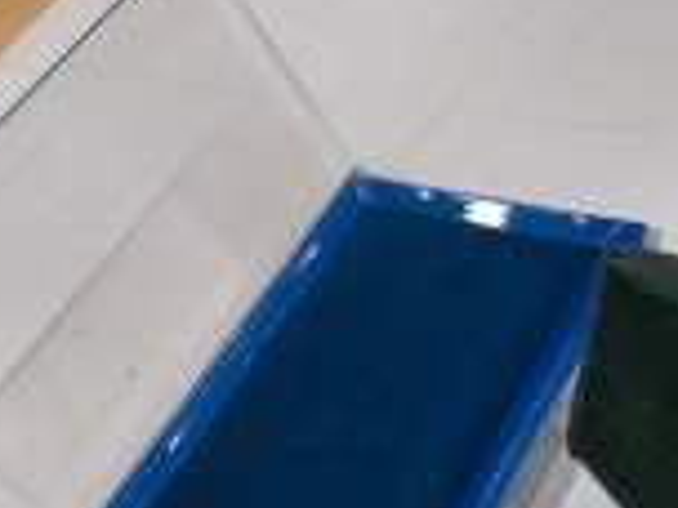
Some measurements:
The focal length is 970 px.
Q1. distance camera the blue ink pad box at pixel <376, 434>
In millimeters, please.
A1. Depth: 229 mm.

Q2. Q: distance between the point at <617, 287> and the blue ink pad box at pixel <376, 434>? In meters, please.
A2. About 0.134 m, straight-line.

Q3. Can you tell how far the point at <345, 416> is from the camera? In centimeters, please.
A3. 23.4 cm.

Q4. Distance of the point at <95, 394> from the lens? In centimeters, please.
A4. The depth is 24.2 cm.

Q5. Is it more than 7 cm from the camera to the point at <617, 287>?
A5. Yes.

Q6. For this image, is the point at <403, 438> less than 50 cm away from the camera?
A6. Yes.

